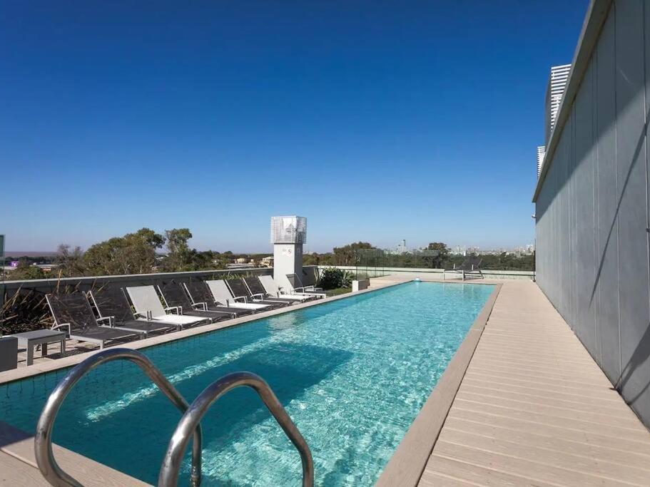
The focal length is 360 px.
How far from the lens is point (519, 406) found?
3097 millimetres

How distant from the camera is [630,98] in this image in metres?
2.98

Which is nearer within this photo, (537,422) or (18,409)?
(537,422)

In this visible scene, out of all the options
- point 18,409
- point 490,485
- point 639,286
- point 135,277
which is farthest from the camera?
point 135,277

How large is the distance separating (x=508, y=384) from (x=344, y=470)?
1.81 metres

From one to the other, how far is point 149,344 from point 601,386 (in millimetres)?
5644

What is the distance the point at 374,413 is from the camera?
390 centimetres

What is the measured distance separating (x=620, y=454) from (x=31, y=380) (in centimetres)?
540

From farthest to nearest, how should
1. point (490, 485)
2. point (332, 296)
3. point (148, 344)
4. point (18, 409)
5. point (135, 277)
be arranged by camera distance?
point (332, 296), point (135, 277), point (148, 344), point (18, 409), point (490, 485)

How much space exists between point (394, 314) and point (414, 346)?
3446mm

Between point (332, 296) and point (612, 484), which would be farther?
point (332, 296)

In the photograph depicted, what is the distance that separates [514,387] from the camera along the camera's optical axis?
352cm

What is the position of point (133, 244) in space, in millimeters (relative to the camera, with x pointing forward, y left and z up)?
(18753, 10079, -43)

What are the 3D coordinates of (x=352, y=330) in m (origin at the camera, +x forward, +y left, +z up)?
(7.73, -0.58, -1.85)

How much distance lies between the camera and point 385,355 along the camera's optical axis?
595 cm

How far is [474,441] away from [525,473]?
40 cm

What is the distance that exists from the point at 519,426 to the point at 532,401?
0.59 meters

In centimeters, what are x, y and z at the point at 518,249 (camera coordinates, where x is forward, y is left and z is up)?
(2077, -1083, -37)

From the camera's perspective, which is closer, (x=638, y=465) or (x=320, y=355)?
(x=638, y=465)

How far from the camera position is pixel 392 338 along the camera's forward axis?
23.4 feet

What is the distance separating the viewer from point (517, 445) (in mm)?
2477

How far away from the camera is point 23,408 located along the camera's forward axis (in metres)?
3.53

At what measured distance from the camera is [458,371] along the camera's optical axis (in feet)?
13.0
